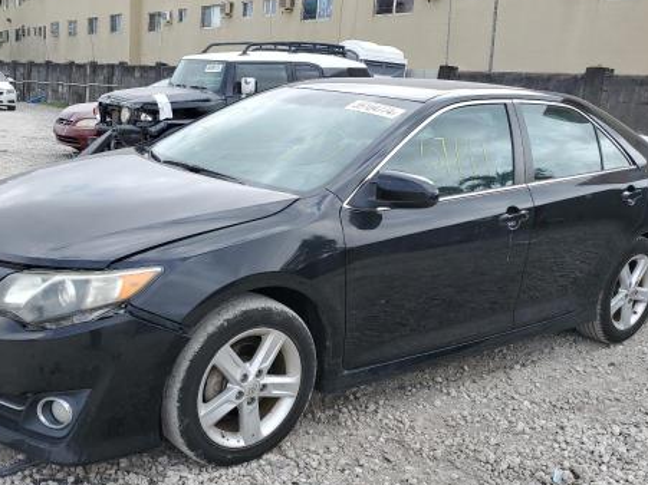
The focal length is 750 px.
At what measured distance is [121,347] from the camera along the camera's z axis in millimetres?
2596

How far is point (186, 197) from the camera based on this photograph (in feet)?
10.3

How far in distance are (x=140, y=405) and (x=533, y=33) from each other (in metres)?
18.1

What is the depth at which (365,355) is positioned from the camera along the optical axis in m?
3.38

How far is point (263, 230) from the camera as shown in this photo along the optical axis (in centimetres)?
298

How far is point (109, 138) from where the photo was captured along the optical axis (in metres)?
6.89

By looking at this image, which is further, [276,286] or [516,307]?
[516,307]

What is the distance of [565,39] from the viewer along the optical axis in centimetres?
1816

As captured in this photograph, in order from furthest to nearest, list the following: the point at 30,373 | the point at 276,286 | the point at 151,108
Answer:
the point at 151,108
the point at 276,286
the point at 30,373

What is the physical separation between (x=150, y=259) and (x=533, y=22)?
17.9 m

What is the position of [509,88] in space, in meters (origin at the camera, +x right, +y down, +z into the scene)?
(1.06, -0.88, 4.35)

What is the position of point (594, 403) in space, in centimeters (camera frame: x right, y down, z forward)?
(146, 87, 404)

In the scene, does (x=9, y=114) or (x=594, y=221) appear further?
(x=9, y=114)

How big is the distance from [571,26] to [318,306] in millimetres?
16847

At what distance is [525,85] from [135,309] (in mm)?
10523

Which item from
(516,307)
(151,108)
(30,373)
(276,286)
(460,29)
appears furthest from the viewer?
(460,29)

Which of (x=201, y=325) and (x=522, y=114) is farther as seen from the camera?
(x=522, y=114)

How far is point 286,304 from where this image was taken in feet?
10.3

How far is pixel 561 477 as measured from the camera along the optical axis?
3237 millimetres

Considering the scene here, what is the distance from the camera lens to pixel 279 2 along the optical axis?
88.6ft

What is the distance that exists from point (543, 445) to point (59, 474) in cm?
218

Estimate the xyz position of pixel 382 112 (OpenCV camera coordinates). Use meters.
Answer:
(0.29, -0.64, 3.73)

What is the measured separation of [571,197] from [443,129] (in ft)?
3.09
